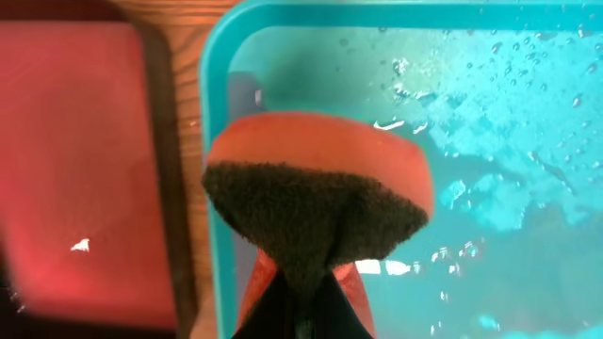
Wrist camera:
What's the distance from my viewpoint to point (303, 16)?
182 millimeters
What's the distance from my viewpoint to point (176, 72)?
208 millimeters
What's the distance from my viewpoint to point (212, 277)?
258 millimeters
What's the distance from my viewpoint to point (62, 72)?
214 millimeters
What's the distance from my viewpoint to point (550, 217)?
206 millimeters
What's the distance from my viewpoint to point (464, 201)?
210 millimeters
Tell me the distance between the camera and point (93, 310).
281 millimeters
How far is it from point (212, 277) over to point (93, 310)?
126 millimeters
